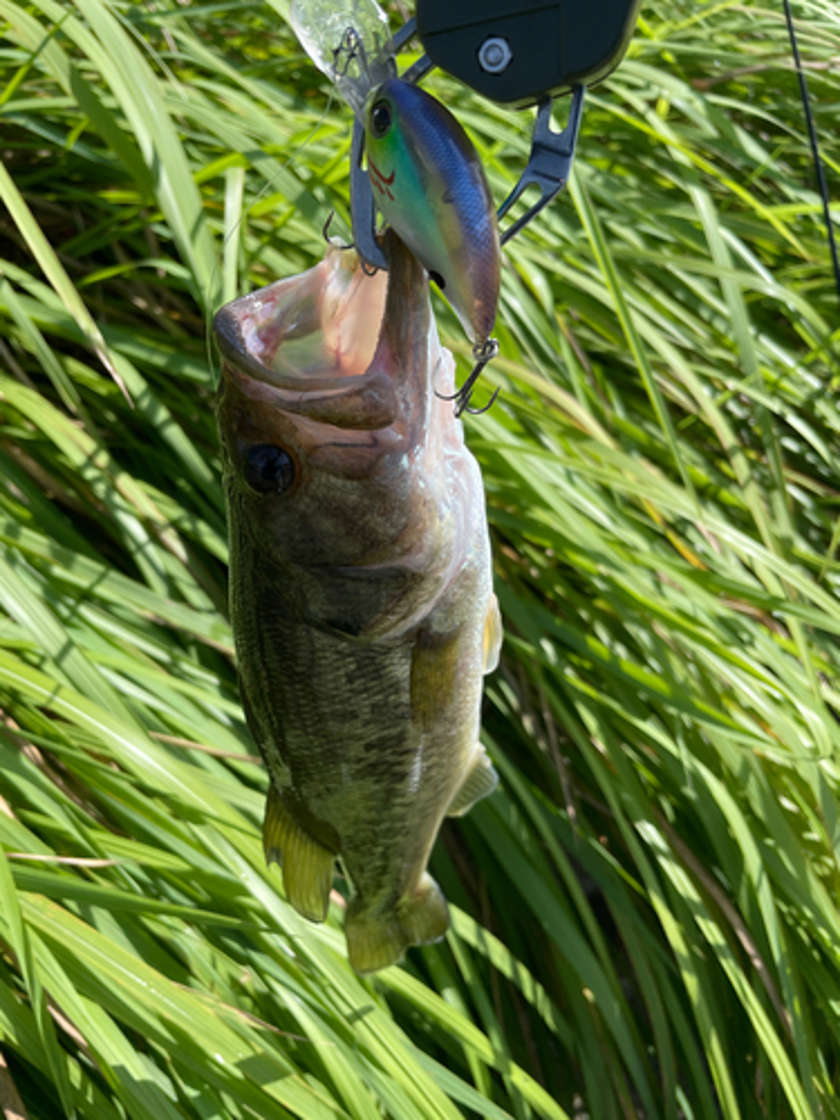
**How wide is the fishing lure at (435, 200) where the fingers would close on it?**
approximately 2.4cm

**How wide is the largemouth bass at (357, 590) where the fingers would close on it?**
approximately 7.7cm

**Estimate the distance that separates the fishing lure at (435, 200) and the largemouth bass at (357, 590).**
approximately 15.1cm

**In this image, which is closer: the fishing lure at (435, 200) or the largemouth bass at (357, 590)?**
the fishing lure

